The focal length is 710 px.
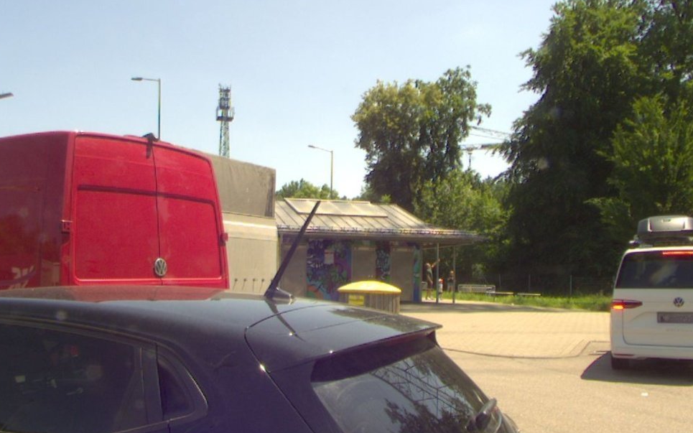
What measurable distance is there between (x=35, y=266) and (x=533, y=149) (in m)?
50.6

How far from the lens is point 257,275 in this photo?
9094 millimetres

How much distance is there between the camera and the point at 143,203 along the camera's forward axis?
532 cm

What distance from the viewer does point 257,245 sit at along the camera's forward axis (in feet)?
29.9

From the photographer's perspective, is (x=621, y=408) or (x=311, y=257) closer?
(x=621, y=408)

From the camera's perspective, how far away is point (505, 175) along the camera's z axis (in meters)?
57.3

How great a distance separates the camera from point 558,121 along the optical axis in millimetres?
51883

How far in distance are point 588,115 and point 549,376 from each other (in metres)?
47.5

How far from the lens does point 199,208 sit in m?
5.89

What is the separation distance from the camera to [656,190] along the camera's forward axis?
3276cm

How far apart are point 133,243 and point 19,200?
875 mm

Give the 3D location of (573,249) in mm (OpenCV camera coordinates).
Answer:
(15685, 2316, 51046)

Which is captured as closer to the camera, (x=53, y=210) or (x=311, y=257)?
(x=53, y=210)

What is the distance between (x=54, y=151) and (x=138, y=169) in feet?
2.14

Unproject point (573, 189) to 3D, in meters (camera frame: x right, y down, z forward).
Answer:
(15.40, -1.73, 50.52)

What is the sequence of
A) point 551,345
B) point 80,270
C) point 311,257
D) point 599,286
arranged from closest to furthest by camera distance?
1. point 80,270
2. point 551,345
3. point 311,257
4. point 599,286

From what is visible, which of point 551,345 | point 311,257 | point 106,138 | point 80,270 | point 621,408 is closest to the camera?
point 80,270

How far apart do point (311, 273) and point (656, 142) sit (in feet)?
57.1

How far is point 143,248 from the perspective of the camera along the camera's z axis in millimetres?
5266

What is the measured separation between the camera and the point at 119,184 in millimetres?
5148

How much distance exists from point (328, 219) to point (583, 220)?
29.2 m

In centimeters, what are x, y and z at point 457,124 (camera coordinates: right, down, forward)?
(982, -786, 6555)

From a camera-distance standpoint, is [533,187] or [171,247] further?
[533,187]
